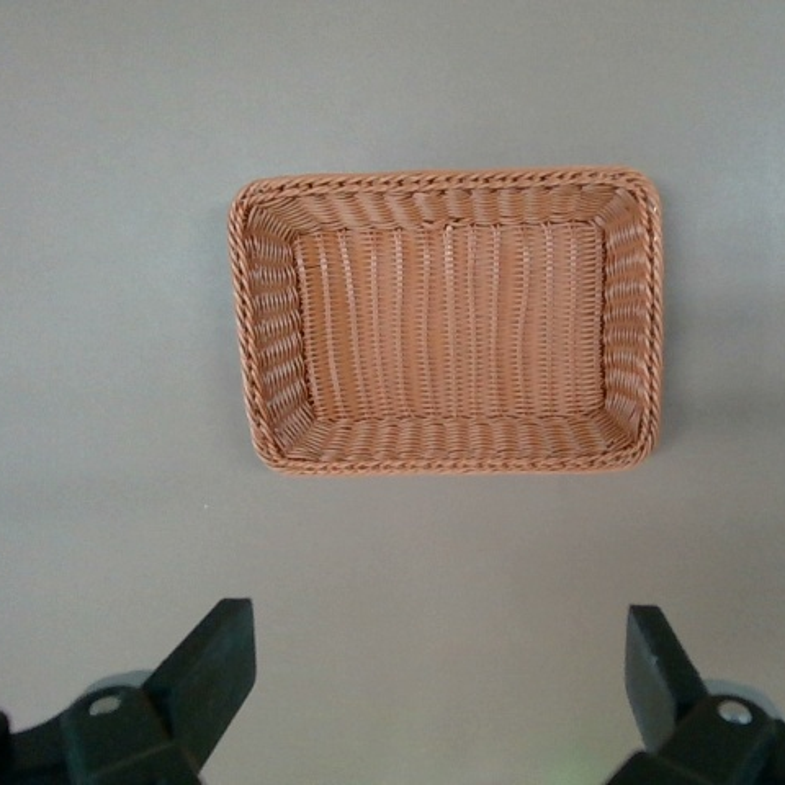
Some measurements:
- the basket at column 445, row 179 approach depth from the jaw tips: 0.35 metres
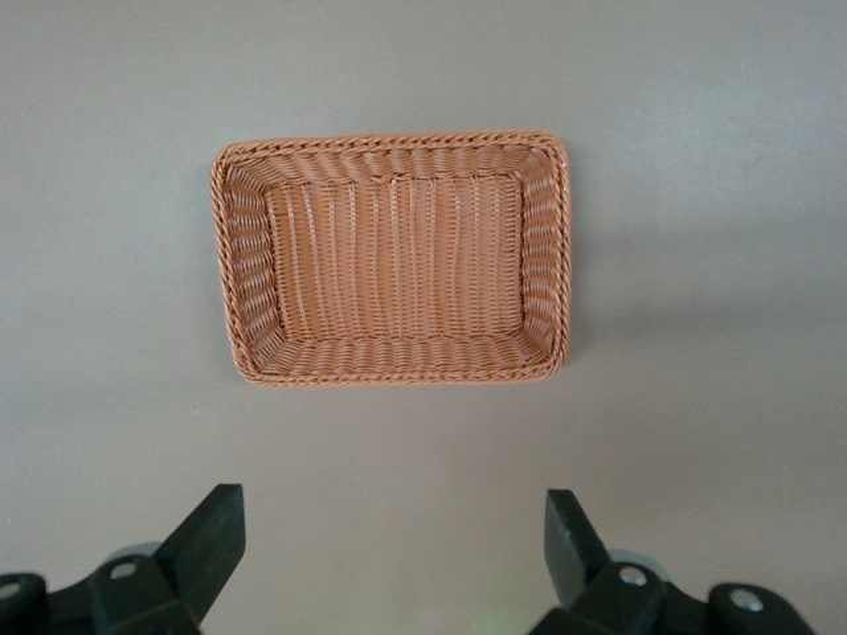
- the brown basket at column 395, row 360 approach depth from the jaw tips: 0.39 metres
